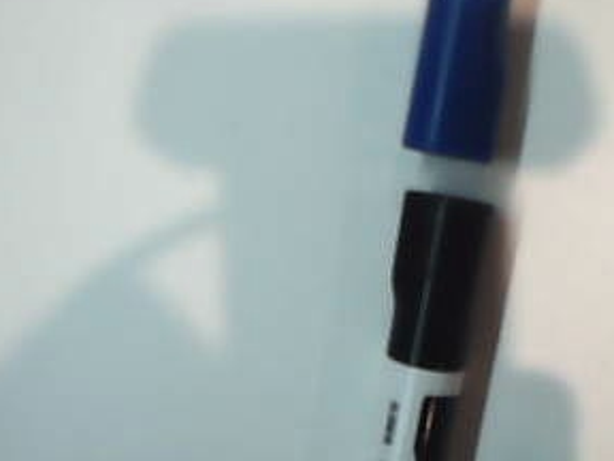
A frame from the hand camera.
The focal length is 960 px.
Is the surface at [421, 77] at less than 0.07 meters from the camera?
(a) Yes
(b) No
b
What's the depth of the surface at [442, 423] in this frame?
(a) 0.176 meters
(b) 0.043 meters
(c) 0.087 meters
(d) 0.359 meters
a
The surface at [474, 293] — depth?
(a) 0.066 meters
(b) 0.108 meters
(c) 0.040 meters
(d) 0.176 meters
d
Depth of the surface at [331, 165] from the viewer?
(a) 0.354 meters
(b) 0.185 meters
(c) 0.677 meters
b
